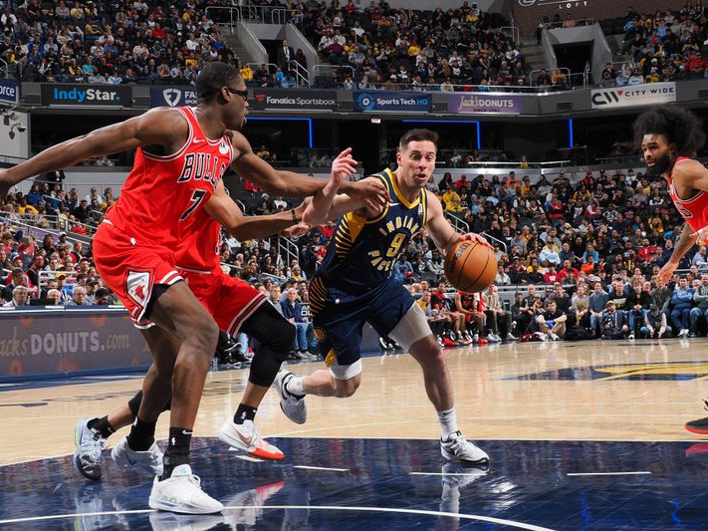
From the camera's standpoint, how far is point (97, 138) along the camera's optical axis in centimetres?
447

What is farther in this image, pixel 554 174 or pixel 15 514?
pixel 554 174

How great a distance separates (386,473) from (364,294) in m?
1.18

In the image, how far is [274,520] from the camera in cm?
410

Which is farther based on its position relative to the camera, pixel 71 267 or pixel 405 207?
pixel 71 267

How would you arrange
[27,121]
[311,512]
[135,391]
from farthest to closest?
[27,121]
[135,391]
[311,512]

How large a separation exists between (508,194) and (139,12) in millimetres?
14264

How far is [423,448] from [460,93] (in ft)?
99.1

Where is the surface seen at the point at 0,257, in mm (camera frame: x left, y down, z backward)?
(5966, -134, -16153)

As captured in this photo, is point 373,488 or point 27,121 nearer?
point 373,488

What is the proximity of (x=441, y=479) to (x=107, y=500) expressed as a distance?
168cm

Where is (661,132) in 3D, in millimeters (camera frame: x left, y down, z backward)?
(-2072, -898, -6446)

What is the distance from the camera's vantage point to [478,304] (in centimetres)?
2166

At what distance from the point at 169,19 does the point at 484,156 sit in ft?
41.6

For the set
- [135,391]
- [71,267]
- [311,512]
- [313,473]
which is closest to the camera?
[311,512]

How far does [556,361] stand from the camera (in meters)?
14.3

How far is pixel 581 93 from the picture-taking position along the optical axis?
3582cm

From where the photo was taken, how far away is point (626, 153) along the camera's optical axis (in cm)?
3594

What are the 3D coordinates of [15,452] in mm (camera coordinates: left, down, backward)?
(2228, 1232, -6300)

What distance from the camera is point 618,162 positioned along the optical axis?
35.4 metres

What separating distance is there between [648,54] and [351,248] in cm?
3310

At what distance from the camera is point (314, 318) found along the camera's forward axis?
6.03m

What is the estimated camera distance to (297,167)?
33.7 metres
